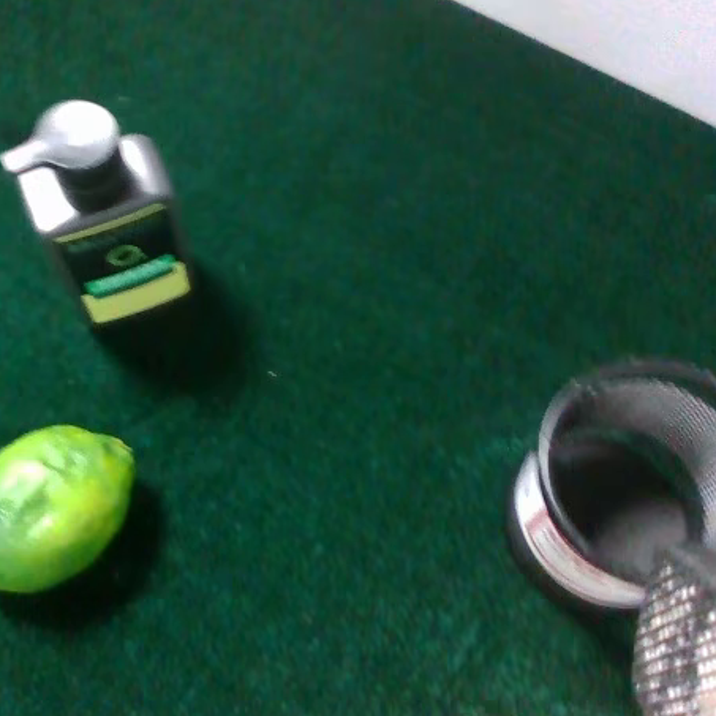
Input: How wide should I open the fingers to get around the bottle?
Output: 0.061 m.
